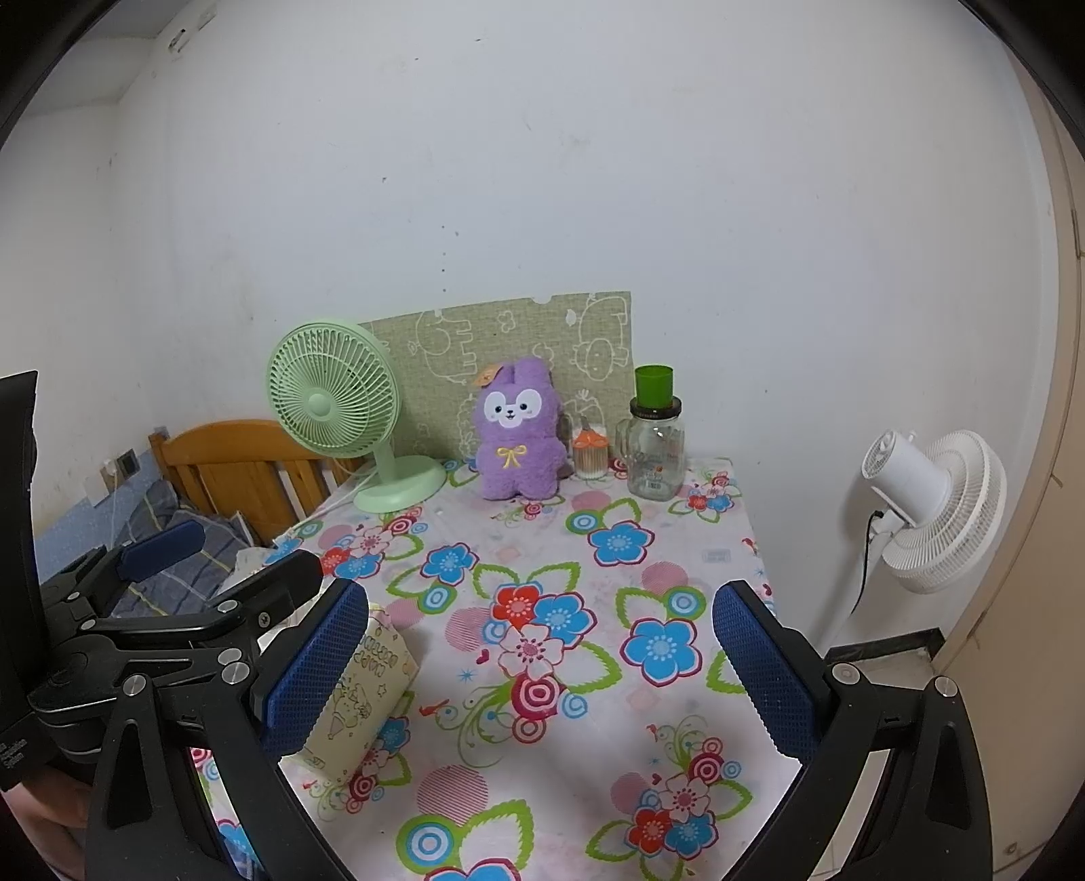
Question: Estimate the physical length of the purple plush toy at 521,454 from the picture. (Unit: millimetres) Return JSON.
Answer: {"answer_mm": 219}

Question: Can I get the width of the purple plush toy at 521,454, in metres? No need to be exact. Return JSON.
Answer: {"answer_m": 0.12}

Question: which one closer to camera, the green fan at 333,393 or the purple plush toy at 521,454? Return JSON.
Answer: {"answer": "green fan"}

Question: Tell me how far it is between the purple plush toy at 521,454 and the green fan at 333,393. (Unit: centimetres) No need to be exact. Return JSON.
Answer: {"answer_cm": 29}

